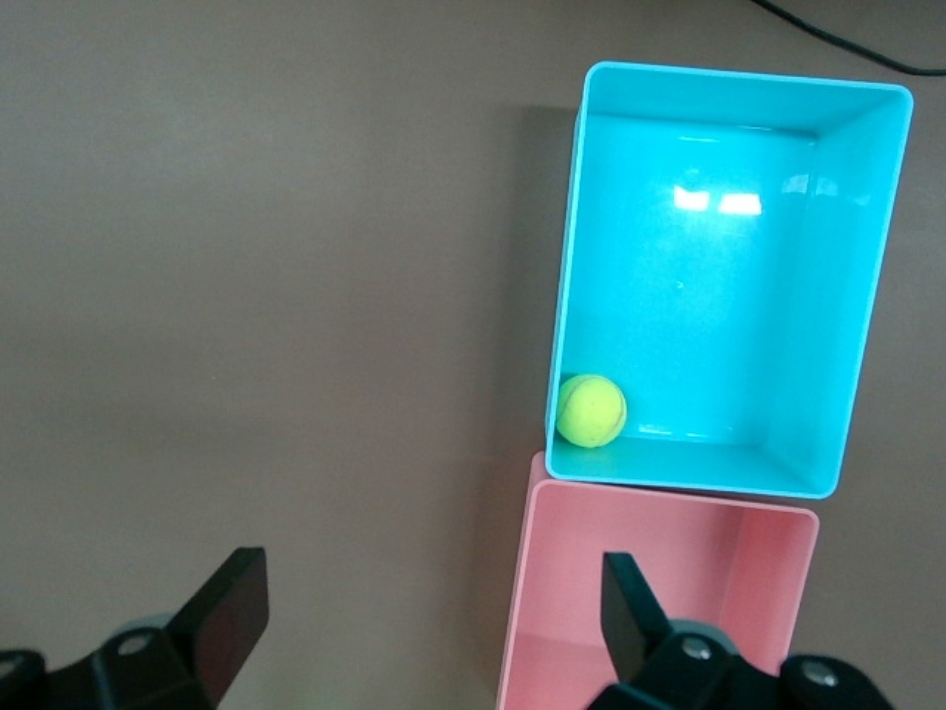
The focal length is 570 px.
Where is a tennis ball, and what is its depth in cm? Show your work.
Location: (590, 410)
Endpoints: (588, 449), (597, 374)
Apparent size = sqrt((597 - 588)**2 + (449 - 374)**2) = 76 px
True size ~ 6.7 cm
Depth = focal length * true size / apparent size = 570 * 6.7 / 76 = 50.2 cm
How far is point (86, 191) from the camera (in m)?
0.527
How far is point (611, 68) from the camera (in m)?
0.416
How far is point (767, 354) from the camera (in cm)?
54.6
